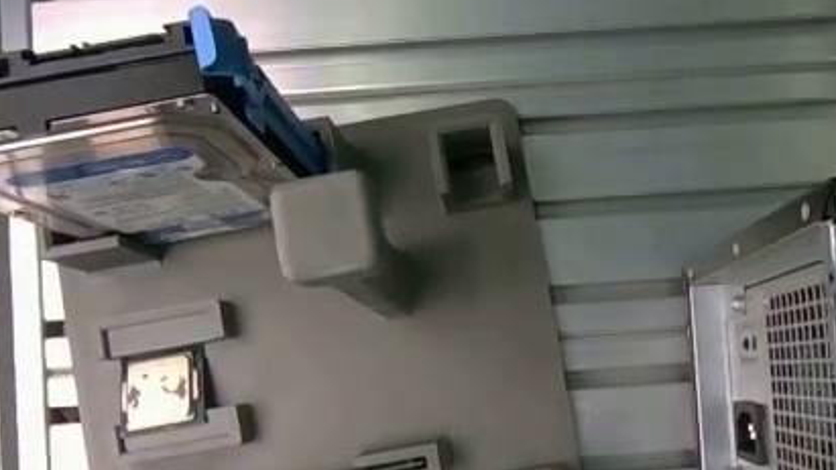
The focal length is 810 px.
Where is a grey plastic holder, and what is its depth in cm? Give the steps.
Location: (452, 381)
Opposite edges: (80, 403), (554, 324)
Size in pixels = sqrt((554 - 80)^2 + (403 - 324)^2) = 481 px
True size ≈ 21.7 cm
Distance = focal length * true size / size in pixels = 810 * 21.7 / 481 = 36.5 cm
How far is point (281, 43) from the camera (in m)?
0.376
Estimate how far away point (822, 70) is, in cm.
37.9
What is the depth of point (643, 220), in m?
0.375
